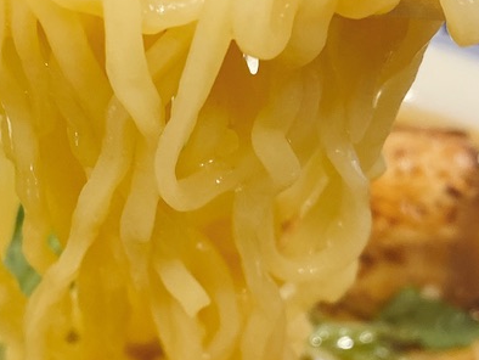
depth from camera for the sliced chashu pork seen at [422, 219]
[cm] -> Approx. 33.5 cm.
